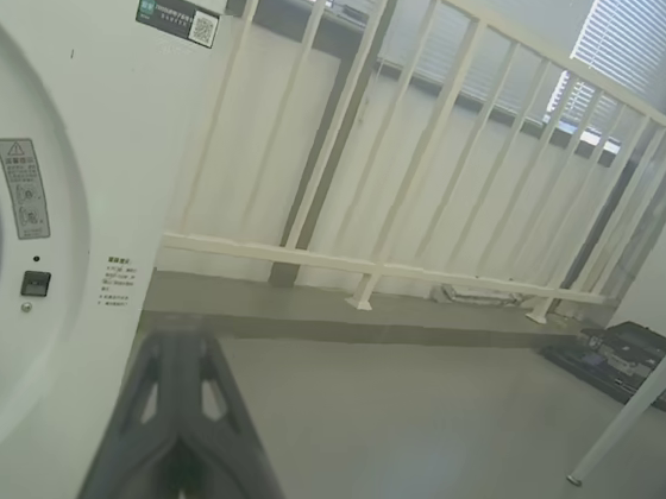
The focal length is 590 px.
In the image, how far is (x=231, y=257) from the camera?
1.698 meters

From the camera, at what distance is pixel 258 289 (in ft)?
5.811

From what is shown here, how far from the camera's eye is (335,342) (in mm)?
1764

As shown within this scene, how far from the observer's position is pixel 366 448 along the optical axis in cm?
129.2

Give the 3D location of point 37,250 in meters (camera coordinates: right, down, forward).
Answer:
(-0.212, 0.001, 0.393)

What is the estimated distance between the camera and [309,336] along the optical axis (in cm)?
170.8

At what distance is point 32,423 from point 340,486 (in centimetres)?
79.3

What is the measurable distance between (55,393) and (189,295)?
1.099 m

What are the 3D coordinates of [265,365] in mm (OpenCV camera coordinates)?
(-170, 291, 1479)

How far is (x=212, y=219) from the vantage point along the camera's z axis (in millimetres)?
1564

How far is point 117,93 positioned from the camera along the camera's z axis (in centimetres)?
38.0

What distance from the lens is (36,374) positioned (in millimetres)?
429

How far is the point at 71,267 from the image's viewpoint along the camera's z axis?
41.1cm

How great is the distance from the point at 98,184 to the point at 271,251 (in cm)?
130.5

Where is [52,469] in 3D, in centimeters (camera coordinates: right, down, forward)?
(-23.5, 19.0, 46.4)
